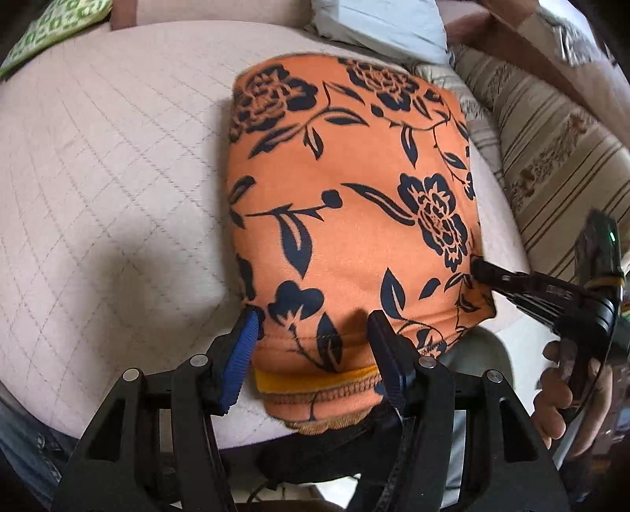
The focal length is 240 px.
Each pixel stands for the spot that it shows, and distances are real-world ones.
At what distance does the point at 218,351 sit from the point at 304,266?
54 mm

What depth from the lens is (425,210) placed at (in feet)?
0.486

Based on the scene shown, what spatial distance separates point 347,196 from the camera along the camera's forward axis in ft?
0.409

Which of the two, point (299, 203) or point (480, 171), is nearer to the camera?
point (299, 203)

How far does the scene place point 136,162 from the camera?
0.456 ft

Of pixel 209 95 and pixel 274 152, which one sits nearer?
pixel 274 152

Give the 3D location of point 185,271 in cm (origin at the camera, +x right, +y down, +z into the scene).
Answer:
(-8.3, 0.8, 14.4)

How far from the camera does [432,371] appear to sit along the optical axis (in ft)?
0.221

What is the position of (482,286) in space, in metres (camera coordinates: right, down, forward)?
(0.138, 0.022, 0.160)

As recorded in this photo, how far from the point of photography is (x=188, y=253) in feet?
0.483

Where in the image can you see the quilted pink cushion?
(110, 166)

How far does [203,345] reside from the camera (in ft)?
0.448

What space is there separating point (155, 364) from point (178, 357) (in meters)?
0.018

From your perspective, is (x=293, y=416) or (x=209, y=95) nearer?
(x=293, y=416)

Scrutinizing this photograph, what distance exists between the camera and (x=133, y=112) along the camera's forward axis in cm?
14.0

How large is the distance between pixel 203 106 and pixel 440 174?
205 mm

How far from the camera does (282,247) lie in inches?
4.39

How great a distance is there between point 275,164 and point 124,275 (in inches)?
4.84
